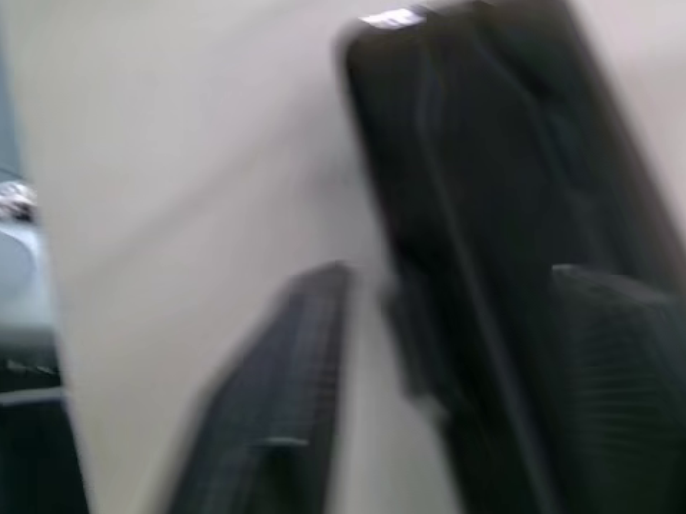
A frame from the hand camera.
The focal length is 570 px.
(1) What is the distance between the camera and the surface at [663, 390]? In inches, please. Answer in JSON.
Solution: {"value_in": 2.4}
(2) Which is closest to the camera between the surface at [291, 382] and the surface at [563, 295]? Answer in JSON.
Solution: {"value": "surface at [291, 382]"}
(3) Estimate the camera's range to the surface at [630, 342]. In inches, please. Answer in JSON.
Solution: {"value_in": 2.7}
